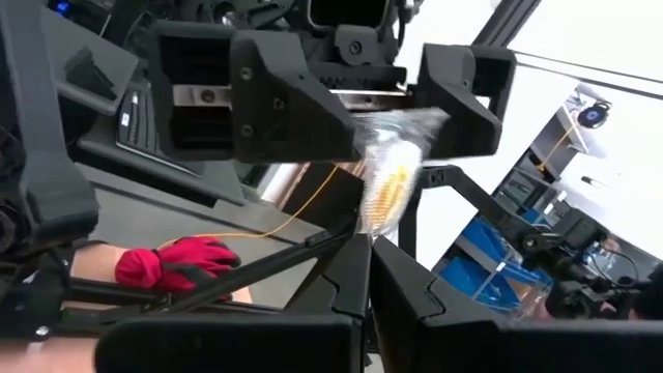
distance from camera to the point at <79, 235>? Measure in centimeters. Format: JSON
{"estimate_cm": 33.0}
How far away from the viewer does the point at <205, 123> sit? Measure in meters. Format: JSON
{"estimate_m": 0.164}
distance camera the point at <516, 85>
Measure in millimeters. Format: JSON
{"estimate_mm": 2863}
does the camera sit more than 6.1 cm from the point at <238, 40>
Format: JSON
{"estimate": true}
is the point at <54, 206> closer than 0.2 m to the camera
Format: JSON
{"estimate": false}
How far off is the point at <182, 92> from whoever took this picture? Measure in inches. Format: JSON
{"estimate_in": 6.0}
